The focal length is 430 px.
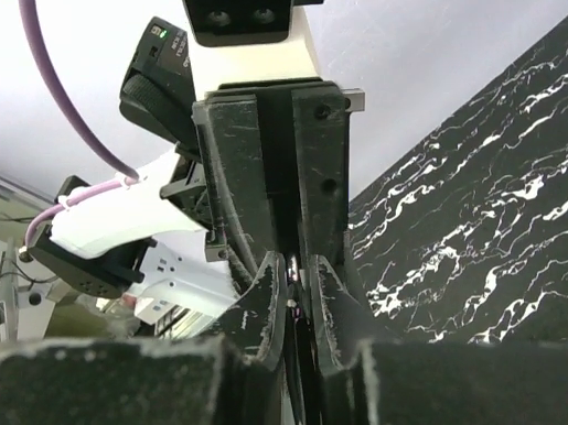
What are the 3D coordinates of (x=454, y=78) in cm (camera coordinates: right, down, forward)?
(30.8, -24.2, 75.7)

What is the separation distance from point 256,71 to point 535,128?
56.2 centimetres

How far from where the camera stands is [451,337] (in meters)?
0.55

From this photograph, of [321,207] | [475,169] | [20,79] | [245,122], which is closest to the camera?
[245,122]

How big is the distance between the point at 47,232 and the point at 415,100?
62.2 centimetres

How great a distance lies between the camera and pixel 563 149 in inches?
22.13

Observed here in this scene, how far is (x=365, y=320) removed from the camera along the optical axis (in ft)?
0.28

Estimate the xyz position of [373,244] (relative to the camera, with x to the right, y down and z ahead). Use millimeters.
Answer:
(155, 56, 742)

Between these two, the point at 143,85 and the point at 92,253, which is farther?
the point at 92,253

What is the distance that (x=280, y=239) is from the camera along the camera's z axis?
230 mm

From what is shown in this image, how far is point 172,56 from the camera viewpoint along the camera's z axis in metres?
0.26

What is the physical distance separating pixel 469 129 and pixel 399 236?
215mm

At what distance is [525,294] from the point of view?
1.669 ft

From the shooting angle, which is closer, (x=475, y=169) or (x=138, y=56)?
(x=138, y=56)

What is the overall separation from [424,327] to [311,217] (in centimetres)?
43.5

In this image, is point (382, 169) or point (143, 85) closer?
point (143, 85)

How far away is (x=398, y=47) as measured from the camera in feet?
2.33

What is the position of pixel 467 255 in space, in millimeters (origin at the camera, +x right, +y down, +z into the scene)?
(257, 61, 594)

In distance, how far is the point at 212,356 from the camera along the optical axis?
4.1cm

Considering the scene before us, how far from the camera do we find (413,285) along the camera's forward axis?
0.64m

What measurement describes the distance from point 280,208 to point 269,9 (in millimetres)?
94

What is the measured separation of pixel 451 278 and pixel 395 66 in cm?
37.1

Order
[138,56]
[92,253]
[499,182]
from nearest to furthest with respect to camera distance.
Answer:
[138,56] → [92,253] → [499,182]
